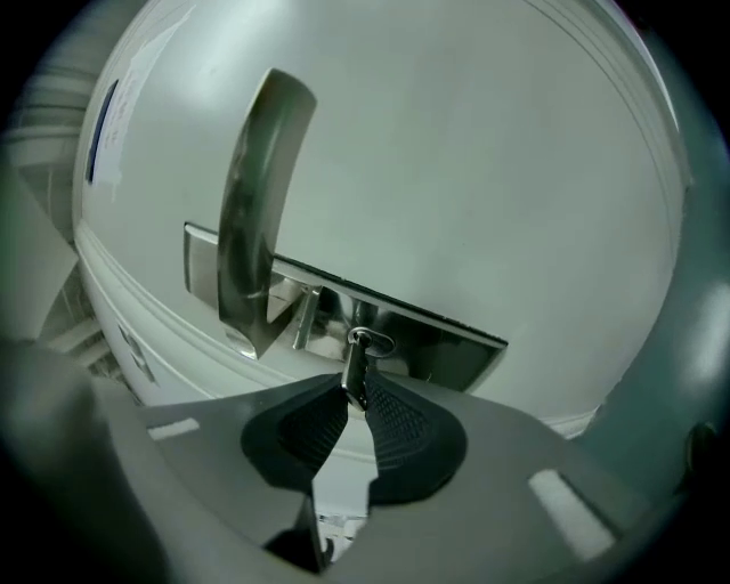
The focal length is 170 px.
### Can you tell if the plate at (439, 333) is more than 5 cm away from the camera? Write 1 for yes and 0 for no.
1

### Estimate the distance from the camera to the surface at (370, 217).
11.1 cm.

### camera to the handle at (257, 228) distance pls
6.2 cm.

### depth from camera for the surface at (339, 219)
11.3 cm.

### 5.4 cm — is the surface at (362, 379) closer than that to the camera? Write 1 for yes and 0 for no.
0

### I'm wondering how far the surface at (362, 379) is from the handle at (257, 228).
10.4 cm.

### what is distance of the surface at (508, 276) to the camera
11.6 cm.

